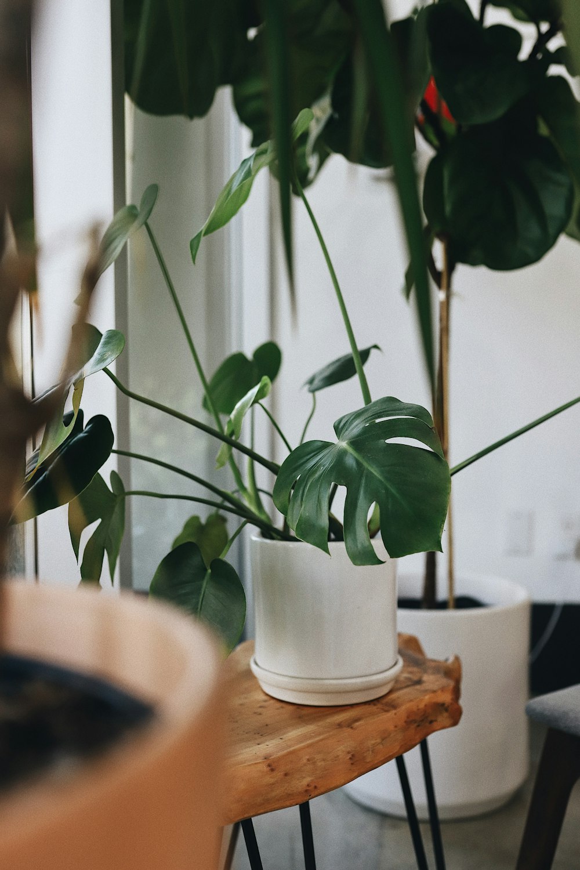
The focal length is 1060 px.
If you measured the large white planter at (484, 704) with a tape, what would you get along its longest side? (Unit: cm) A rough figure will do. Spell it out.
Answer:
forty-eight centimetres
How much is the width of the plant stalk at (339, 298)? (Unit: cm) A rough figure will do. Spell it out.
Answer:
one centimetre
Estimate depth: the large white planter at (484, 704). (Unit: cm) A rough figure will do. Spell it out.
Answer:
two hundred eight centimetres
